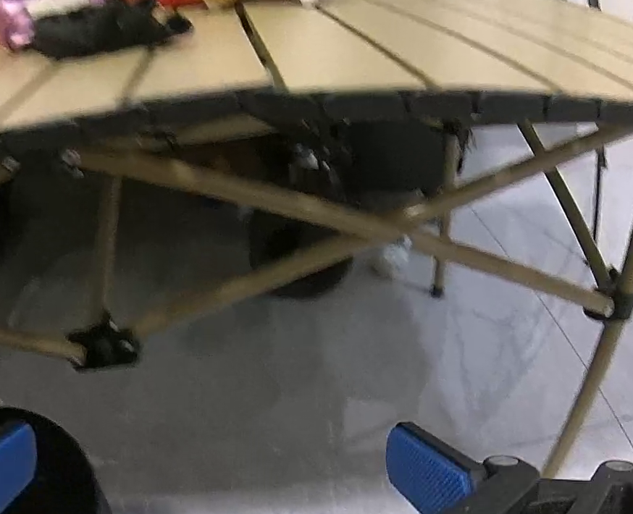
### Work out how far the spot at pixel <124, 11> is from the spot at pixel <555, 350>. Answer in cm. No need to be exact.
About 76 centimetres.

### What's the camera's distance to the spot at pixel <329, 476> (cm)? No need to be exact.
Roughly 61 centimetres.

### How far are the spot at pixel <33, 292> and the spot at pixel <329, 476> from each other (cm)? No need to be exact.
I get 67 centimetres.

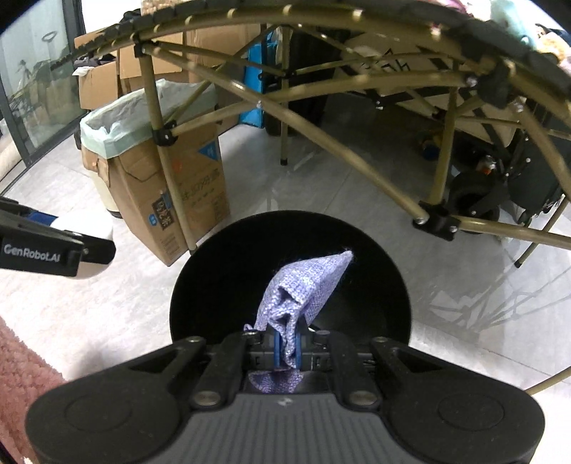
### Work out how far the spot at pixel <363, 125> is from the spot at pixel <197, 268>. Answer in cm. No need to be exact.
About 106 centimetres.

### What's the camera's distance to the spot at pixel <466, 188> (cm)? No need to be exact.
Roughly 58 centimetres.

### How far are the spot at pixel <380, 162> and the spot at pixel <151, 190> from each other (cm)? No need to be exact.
I get 74 centimetres.

